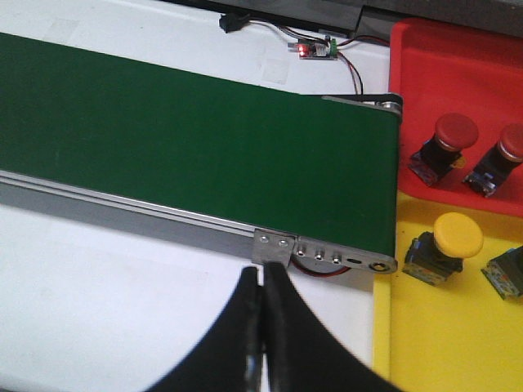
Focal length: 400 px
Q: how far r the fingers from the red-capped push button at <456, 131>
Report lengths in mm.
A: 315mm
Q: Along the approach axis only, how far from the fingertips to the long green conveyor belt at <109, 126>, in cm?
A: 25.3cm
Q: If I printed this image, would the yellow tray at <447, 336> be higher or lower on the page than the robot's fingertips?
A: lower
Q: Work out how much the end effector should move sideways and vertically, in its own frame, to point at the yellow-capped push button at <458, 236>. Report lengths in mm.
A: right 151mm, down 76mm
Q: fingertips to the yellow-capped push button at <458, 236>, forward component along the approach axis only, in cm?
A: 18.5cm
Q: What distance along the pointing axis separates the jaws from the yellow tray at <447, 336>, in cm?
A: 18.4cm
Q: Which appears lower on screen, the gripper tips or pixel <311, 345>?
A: pixel <311, 345>
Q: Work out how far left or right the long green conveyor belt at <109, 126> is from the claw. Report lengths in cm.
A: left 13.6cm
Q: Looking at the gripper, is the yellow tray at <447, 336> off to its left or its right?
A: right
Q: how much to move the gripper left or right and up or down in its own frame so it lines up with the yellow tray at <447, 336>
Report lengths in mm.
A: right 157mm, down 172mm
